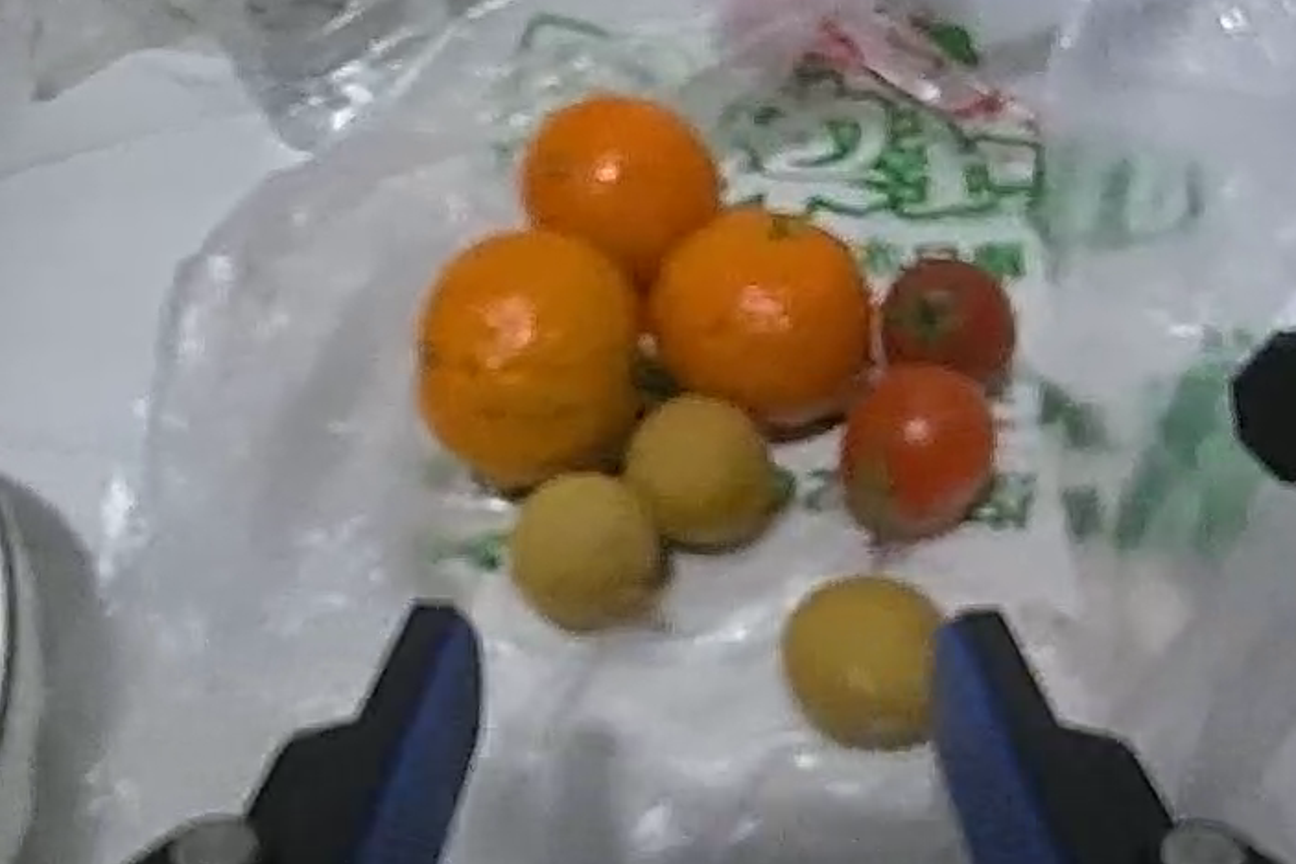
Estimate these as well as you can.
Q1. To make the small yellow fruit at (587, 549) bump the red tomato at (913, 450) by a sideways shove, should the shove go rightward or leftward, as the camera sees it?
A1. Rightward

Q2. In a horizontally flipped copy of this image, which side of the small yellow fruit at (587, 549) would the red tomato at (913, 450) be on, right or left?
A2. Left

